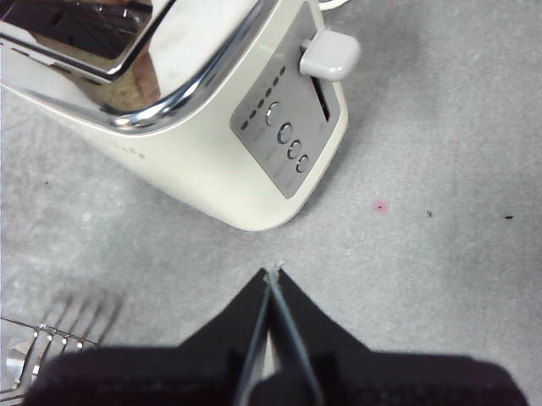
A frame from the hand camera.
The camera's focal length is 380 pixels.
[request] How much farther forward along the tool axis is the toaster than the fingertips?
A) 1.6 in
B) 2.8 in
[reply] B)
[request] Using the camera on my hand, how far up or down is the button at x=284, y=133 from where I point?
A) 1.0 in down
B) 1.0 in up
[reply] B)
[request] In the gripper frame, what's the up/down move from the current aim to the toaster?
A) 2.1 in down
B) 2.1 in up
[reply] B)
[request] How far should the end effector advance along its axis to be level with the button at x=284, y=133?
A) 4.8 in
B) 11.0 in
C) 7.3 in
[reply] A)
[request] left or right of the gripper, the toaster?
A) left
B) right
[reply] A)
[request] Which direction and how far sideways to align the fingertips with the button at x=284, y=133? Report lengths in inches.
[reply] 0.2 in to the right.
